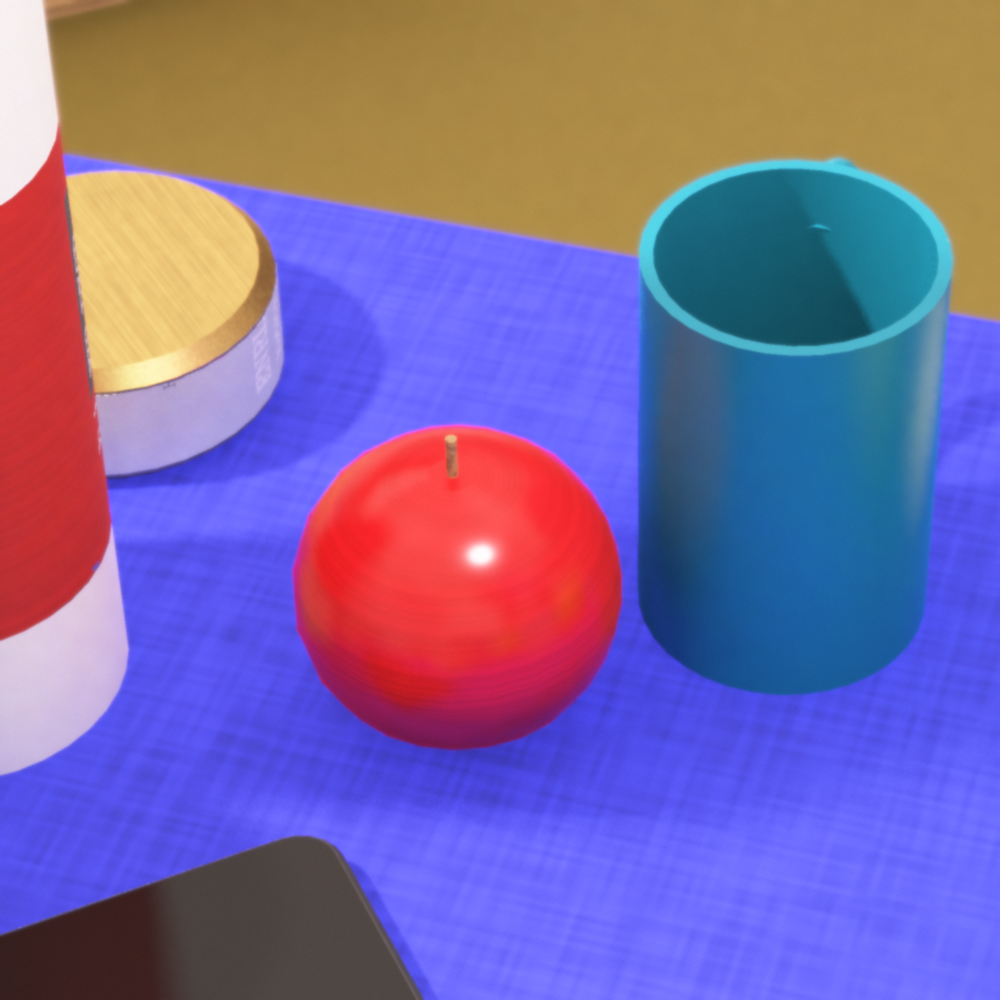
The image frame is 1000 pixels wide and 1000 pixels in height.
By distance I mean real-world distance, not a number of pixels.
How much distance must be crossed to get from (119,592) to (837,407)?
17.1 cm

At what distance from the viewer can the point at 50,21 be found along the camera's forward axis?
2448 millimetres

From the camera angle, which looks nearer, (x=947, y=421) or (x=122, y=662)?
(x=122, y=662)

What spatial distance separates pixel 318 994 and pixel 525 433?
18.7 cm

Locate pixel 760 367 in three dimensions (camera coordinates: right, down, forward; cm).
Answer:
(5.4, -2.7, 73.6)

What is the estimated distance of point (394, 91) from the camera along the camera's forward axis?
2.378 metres

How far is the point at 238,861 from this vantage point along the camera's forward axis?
75.5 centimetres

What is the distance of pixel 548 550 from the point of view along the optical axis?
2.465ft

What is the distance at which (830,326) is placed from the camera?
806 millimetres

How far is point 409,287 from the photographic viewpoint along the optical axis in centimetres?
91.0

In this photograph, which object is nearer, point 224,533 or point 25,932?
point 25,932

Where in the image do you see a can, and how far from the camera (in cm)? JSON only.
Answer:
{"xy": [173, 316], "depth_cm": 84.8}

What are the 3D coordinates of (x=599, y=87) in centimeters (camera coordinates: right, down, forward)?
(6.7, -27.6, 237.6)

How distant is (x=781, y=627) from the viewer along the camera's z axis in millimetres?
785

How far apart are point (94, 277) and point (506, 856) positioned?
19.0cm

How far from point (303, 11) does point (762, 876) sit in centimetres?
175.2

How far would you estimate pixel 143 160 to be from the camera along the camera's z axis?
2328mm

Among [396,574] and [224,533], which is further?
[224,533]
